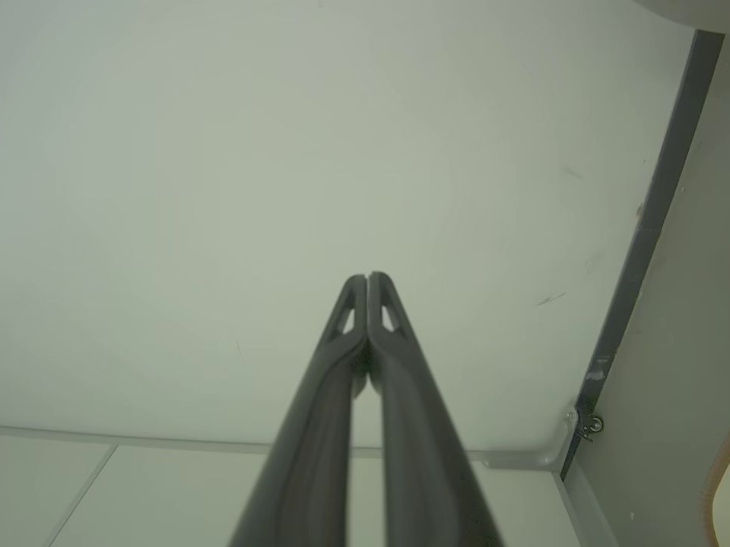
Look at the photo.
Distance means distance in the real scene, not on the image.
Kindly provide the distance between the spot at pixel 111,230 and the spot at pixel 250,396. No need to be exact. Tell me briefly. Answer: Estimated: 52 cm.
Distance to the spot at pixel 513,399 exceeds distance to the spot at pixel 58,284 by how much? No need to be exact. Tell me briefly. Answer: 17 cm farther.
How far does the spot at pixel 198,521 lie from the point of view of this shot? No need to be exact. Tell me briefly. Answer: It's roughly 85 cm from the lens.
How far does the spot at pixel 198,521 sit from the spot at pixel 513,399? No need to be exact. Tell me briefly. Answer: About 86 cm apart.
